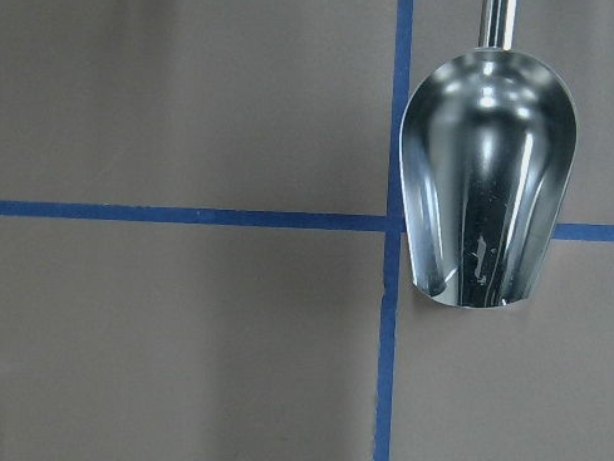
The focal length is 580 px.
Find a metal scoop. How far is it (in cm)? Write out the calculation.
Pixel: (487, 147)
Endpoints: (401, 133), (575, 133)
Span in pixels = 575 - 401 = 174 px
Physical span ~ 9.4 cm
Distance = focal length * physical span / span in pixels = 580 * 9.4 / 174 = 31.3 cm
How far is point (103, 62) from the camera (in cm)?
38.0
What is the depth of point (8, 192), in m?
0.384
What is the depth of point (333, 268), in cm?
36.5
